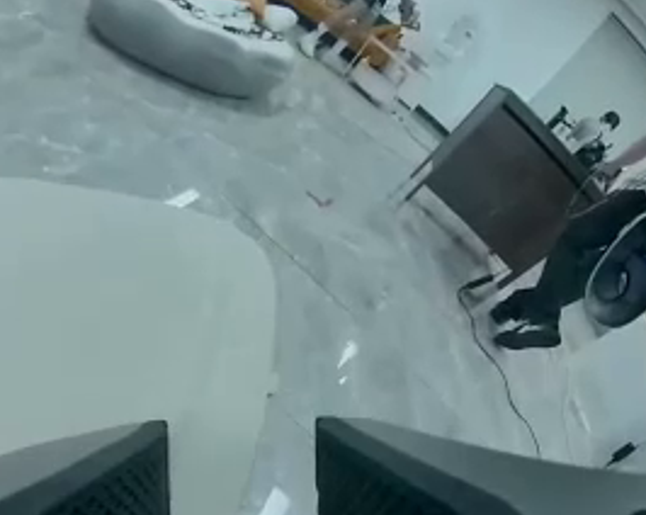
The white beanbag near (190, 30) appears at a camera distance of 112.1 cm.
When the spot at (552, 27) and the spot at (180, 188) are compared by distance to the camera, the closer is the spot at (180, 188).
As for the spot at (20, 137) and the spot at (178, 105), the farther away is the spot at (178, 105).
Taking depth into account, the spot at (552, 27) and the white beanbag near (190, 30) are 438.8 cm apart.
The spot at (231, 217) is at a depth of 97.4 cm.
